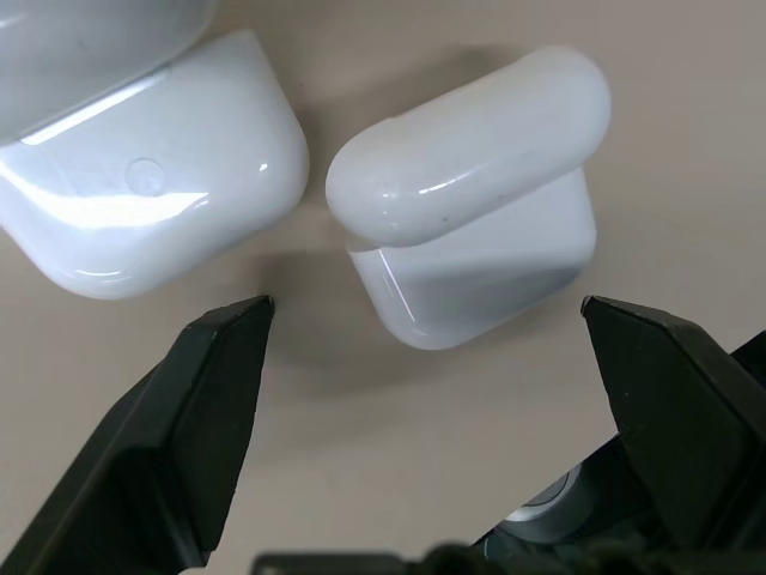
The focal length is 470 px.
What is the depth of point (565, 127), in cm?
8.0
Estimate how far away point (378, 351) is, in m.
0.105
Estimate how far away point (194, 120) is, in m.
0.072
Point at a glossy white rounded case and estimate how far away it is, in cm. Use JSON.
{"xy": [184, 162], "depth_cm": 7.3}
